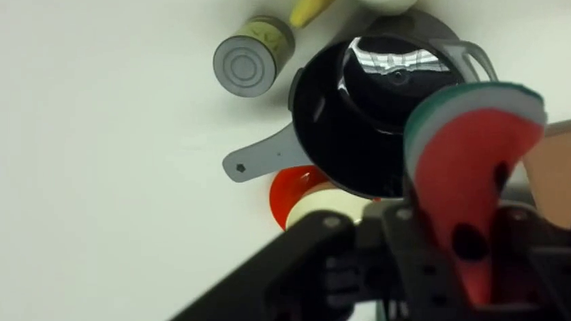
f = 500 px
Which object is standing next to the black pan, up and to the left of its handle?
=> A can
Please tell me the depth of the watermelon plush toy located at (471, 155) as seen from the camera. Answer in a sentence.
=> The camera sees the watermelon plush toy located at (471, 155) at a depth of 0.136 m.
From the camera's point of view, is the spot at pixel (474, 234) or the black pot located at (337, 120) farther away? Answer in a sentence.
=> Of the black pot located at (337, 120) and the spot at pixel (474, 234), the one farther from the camera is the black pot located at (337, 120).
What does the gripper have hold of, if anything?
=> A watermelon-slice toy
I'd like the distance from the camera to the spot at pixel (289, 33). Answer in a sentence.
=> From the lens, the spot at pixel (289, 33) is about 0.375 m away.
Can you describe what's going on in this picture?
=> A dark robotic gripper is holding a watermelon-slice toy above a white surface. Below it are a black pan with a grey handle, a dark pot with a shiny inside, a can, something yellow and a red and cream item. A brown object is partly visible at the right edge.
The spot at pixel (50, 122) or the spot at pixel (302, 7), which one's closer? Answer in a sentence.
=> Comparing the spot at pixel (302, 7) and the spot at pixel (50, 122), the smaller distance from the camera belongs to the spot at pixel (302, 7).
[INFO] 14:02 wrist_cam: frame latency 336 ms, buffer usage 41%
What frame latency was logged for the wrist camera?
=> 336 ms
